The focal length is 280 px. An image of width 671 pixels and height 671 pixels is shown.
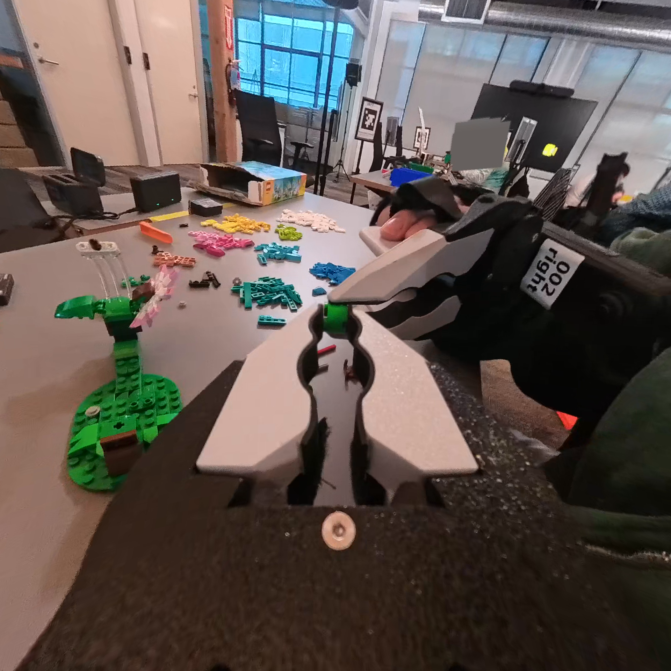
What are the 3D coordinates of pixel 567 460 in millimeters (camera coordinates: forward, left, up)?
(249, -205, -110)

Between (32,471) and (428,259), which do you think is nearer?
(428,259)

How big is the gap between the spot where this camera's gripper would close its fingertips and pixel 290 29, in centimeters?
689.9

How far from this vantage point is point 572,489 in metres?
0.21

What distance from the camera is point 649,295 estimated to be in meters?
0.14

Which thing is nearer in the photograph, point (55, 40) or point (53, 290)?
point (53, 290)

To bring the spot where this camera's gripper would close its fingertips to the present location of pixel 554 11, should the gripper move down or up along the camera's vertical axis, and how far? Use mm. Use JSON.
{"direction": "up", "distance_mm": 4557}

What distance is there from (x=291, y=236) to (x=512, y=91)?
18.824 feet

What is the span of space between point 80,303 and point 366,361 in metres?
0.25

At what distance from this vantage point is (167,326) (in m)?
0.29

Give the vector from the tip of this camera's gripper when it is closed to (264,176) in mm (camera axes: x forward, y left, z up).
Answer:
(566, 183, 391)

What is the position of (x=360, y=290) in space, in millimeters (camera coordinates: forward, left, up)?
(134, -12, 22)

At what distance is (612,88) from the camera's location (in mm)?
4423

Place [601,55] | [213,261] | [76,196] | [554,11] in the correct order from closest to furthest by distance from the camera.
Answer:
[213,261] < [76,196] < [554,11] < [601,55]

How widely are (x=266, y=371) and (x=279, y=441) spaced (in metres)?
0.03

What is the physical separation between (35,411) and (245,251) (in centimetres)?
35.2

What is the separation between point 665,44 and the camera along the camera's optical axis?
3821 millimetres

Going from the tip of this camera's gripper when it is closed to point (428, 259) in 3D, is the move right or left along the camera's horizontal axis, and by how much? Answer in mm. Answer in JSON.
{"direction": "right", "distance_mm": 46}

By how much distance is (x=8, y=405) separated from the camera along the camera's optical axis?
19.5 cm

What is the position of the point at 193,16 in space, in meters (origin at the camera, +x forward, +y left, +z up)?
(3.790, 1.917, 4.298)

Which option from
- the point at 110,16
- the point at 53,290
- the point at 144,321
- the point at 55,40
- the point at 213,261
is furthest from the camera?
the point at 110,16

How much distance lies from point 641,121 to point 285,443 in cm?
741.6

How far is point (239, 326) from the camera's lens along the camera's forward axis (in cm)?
31.2

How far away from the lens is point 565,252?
7.02 inches

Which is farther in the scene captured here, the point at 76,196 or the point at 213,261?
the point at 76,196

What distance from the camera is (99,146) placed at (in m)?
3.36

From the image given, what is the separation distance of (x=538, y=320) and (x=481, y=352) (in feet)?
0.21
